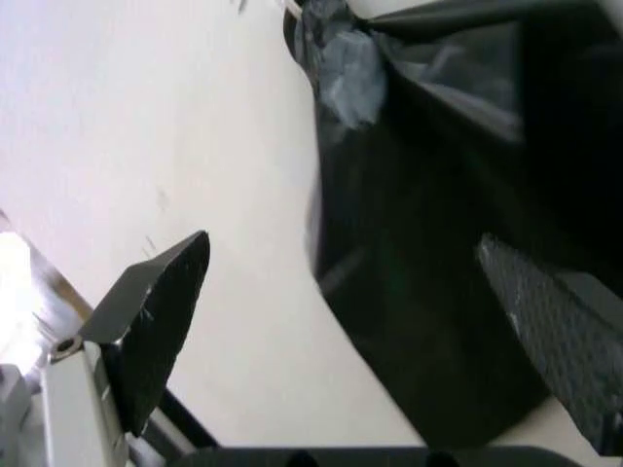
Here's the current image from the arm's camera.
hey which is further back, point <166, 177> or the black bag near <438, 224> Point <166, 177>.
